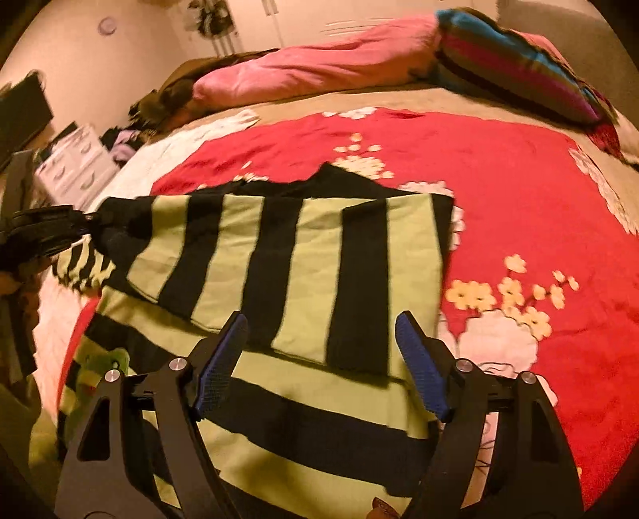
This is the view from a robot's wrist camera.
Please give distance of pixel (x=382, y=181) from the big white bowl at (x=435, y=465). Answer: Not visible
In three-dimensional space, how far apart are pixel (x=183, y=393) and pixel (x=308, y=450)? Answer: 4.0 inches
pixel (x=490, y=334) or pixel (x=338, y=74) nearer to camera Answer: Pixel (x=490, y=334)
